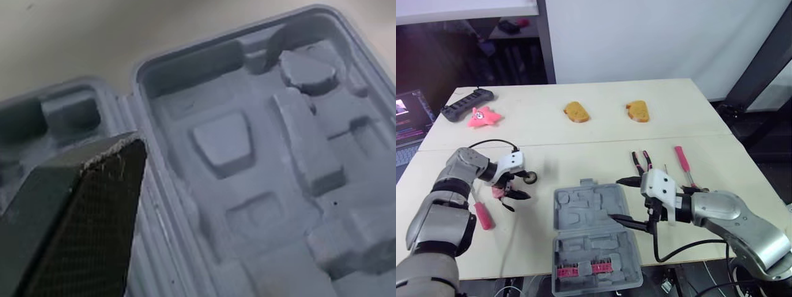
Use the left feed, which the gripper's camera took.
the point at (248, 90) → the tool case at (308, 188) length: 6.5 centimeters.
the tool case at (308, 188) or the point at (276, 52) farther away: The point at (276, 52).
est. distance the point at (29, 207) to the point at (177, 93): 21.4 centimeters.
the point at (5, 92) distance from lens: 30.4 centimeters.
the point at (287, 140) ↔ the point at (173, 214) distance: 6.6 centimeters.
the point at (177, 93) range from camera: 28.3 centimeters.
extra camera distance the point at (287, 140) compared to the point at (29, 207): 18.4 centimeters.
